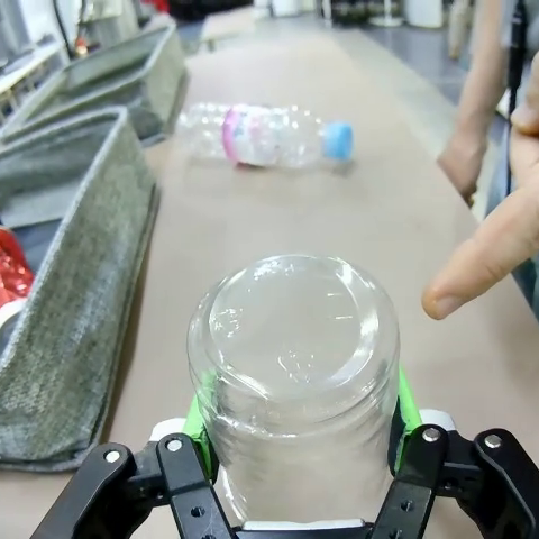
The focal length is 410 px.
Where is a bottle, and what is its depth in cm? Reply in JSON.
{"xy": [254, 135], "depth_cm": 34.2}
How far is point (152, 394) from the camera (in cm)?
21.9
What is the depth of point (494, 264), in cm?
12.6
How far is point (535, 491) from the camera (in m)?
0.07
